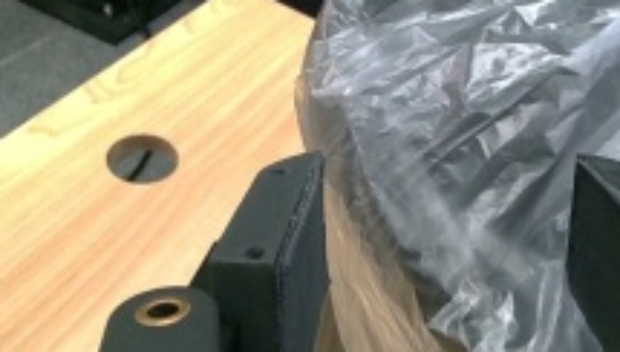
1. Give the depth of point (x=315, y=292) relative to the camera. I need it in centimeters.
9.2 cm
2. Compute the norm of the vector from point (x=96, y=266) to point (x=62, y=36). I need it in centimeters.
129.1 cm
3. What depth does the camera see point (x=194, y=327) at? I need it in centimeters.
6.7 cm
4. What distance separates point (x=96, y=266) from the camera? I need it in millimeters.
409 mm
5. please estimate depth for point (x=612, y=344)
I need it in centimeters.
8.2 cm
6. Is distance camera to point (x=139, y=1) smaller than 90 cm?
no
